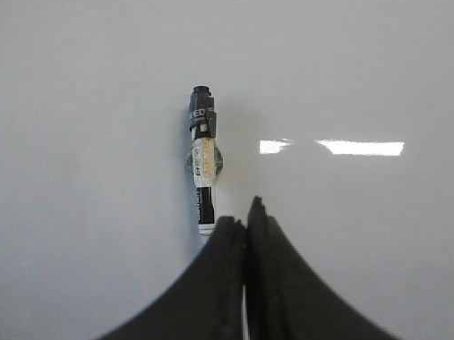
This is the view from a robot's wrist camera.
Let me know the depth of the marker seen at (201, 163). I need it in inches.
about 13.5 inches

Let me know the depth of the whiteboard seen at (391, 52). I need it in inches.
about 15.0 inches

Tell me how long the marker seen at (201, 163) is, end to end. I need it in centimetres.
about 12.3 centimetres

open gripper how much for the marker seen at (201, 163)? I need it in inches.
about 0.7 inches

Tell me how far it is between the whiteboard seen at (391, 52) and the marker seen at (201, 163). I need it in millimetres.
about 190 millimetres

